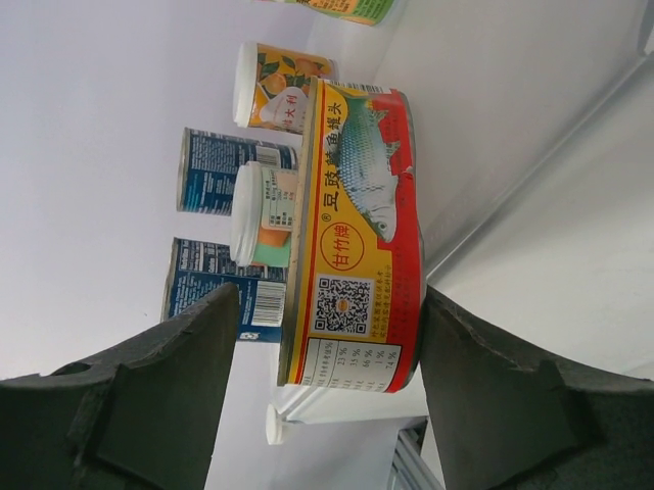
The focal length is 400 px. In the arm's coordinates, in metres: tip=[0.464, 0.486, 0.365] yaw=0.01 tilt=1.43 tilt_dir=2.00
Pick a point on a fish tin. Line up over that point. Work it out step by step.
Fish tin: at (355, 286)
Where the gripper would land: (512, 297)
Gap right in the image ≈ 0.030 m, after correcting for the viewing angle (in raw pixels, the point is left of the landing spot)
Gap up in the image ≈ -0.002 m
Image right, in the arm's axes = (cos(yaw), sin(yaw)) = (cos(0.01), sin(0.01)) = (1.000, 0.010)
Image up, in the arm's axes = (-sin(yaw), cos(yaw)) = (-0.010, 1.000)
Move = gap right × image right + gap up × image up = 0.030 × (1.000, 0.010) + (-0.002) × (-0.010, 1.000) = (0.030, -0.002) m
New position = tip + move = (0.464, 0.486) + (0.030, -0.002) = (0.494, 0.484) m
Length of the move = √(0.030² + (-0.002)²) = 0.030 m
Lined up before the move (within 0.02 m)? 0.030 ≥ 0.02, so no
